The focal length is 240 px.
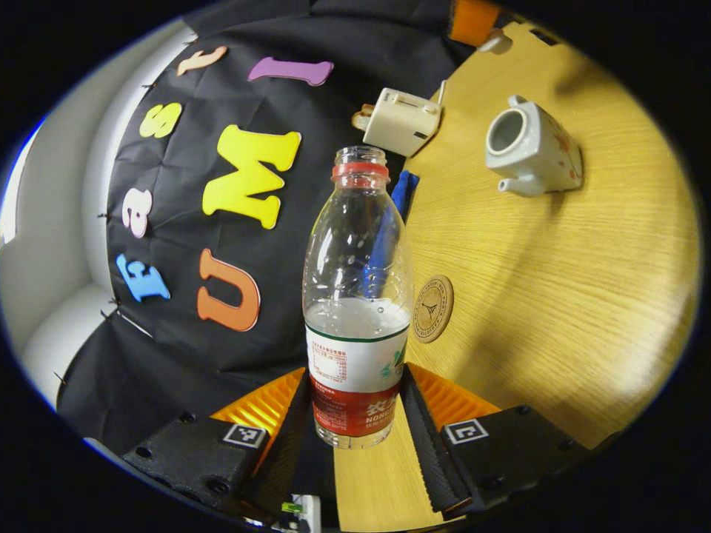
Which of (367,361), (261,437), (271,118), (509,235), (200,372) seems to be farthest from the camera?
(200,372)

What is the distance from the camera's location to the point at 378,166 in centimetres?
10.5

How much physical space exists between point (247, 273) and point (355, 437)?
0.653 meters

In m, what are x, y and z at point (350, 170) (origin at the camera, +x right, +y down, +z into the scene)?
(-0.002, -0.051, 0.104)

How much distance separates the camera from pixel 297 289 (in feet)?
2.184

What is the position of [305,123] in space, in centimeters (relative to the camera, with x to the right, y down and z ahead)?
(-14.0, -45.2, 53.8)

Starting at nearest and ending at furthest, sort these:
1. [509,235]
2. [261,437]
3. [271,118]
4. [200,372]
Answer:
1. [261,437]
2. [509,235]
3. [271,118]
4. [200,372]

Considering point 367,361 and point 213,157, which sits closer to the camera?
point 367,361

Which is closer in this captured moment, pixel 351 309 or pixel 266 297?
pixel 351 309

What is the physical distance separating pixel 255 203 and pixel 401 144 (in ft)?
1.394

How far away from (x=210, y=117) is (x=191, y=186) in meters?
0.281

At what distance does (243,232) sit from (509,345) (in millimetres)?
694

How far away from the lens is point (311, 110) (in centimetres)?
52.8

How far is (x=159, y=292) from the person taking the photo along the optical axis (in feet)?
2.261

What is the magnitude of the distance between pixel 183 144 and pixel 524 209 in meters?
0.937

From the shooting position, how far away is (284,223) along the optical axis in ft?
2.031

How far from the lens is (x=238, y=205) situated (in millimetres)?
605

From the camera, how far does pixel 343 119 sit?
0.541m

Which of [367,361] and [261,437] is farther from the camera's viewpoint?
[367,361]

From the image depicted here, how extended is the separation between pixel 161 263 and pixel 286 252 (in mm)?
553

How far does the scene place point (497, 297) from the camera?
157 millimetres

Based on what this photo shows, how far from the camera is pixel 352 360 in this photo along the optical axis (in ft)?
0.312

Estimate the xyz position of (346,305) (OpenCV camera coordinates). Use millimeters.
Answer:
(-4, 18, 96)
